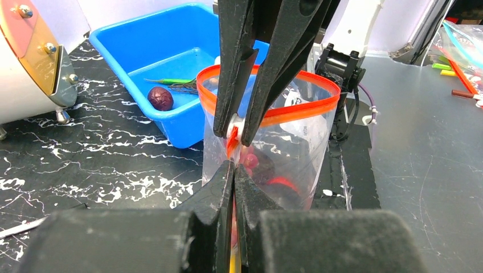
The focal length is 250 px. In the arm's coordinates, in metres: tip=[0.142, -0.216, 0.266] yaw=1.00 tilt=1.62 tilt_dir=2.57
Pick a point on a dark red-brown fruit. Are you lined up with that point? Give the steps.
Dark red-brown fruit: at (160, 98)
Going straight down, the gripper lands at: (233, 169)
Error right in the picture ~ -0.160 m
Error up in the picture ~ 0.332 m
Picture right, in the arm's axes = (cos(yaw), sin(yaw)) = (cos(1.00), sin(1.00)) = (0.540, 0.841)
Picture up, in the arm's axes = (-sin(yaw), cos(yaw)) = (-0.841, 0.540)
Move = error right * picture right + error up * picture up = -0.160 * (0.540, 0.841) + 0.332 * (-0.841, 0.540) = (-0.366, 0.045) m
New position = tip + move = (0.142, -0.216) + (-0.366, 0.045) = (-0.224, -0.171) m
Distance to move = sqrt((-0.366)**2 + 0.045**2) = 0.369 m
Lined up (within 0.02 m)? 0.369 >= 0.02, so no
